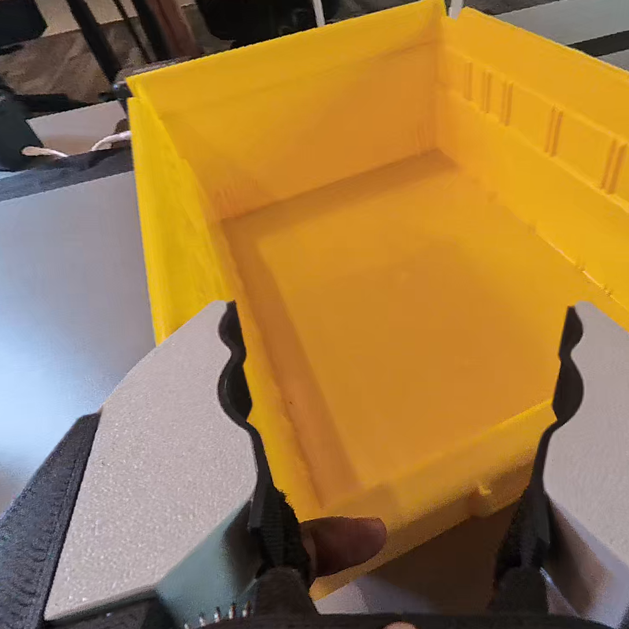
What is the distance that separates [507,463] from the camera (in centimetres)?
13.4

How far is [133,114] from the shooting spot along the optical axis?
28.5cm

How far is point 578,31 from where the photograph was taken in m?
0.493

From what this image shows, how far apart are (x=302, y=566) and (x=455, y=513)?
0.184 ft

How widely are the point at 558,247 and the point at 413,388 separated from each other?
130 millimetres

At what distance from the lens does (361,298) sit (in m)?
0.280

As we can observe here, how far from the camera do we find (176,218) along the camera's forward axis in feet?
0.758

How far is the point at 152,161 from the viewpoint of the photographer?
25.0 centimetres

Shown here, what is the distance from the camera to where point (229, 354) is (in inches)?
4.14

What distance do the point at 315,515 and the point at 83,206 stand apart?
35.8 cm

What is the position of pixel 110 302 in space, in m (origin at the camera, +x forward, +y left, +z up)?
(0.337, 0.127, 0.007)

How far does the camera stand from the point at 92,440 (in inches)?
3.49

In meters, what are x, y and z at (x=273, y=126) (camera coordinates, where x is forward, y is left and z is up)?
(0.341, 0.023, 0.130)

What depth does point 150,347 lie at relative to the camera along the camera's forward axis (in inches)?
11.66

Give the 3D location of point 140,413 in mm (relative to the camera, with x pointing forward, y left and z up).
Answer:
(93, 30, -19)
